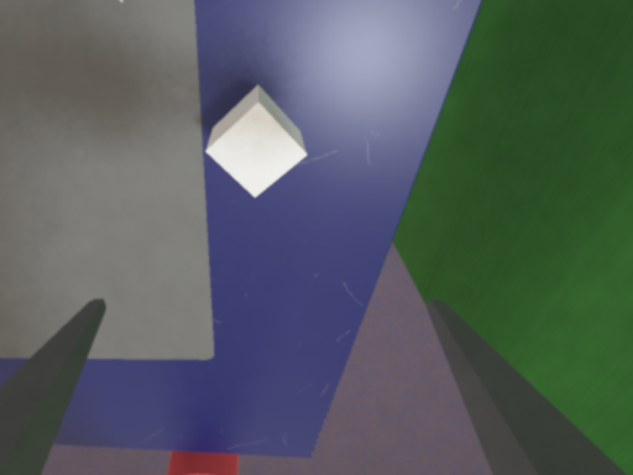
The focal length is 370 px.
Measured along the approach axis, the fingertips are short of the cube by 111 millimeters.
Only counting the approach direction, the spot at pixel 324,48 is forward of the fingertip plane by 152 millimeters.
The along-axis distance from the fingertips to the spot at pixel 362,104 works out to 152 millimeters.
The gap between the jaw tips and the spot at pixel 618,324 is about 449 millimeters.
